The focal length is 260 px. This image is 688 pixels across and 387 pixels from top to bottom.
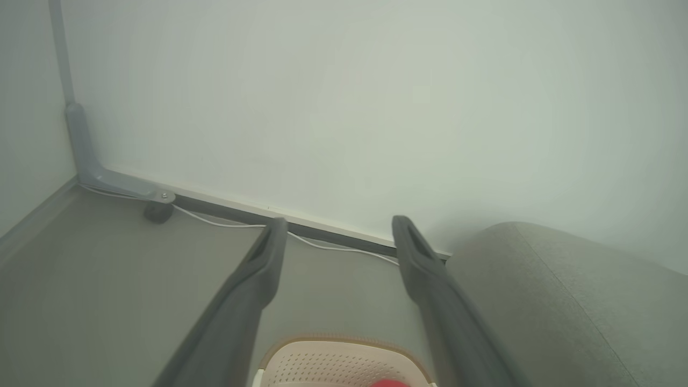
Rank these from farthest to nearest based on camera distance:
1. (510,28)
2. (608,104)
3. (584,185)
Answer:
(584,185) > (608,104) > (510,28)

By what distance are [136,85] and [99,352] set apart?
1.660 ft

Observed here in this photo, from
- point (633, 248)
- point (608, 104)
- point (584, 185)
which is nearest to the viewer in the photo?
point (608, 104)

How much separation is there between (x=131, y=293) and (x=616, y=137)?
1189 mm

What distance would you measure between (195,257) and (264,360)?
0.36 metres

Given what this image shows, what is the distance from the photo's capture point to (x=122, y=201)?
2.138 feet

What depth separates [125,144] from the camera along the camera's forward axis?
600mm

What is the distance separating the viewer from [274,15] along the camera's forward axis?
46.5cm

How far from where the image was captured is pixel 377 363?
0.48m

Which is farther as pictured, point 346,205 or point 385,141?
point 346,205

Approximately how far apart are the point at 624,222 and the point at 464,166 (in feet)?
2.21

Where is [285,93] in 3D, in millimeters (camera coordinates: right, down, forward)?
(-126, -236, 551)

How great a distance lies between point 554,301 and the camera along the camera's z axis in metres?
0.47

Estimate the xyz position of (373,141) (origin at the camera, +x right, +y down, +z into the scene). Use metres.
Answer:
(0.068, -0.153, 0.633)

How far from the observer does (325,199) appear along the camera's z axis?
738 millimetres

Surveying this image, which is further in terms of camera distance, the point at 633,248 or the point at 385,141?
the point at 633,248

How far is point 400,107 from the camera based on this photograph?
584mm

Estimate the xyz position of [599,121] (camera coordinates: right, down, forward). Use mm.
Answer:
(627, -206, 618)

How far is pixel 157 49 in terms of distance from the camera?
0.48 metres

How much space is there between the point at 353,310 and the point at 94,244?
609mm

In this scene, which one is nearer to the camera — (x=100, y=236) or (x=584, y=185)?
(x=100, y=236)

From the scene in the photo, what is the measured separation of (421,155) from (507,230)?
27.7 centimetres

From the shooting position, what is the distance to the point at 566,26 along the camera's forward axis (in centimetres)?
49.7
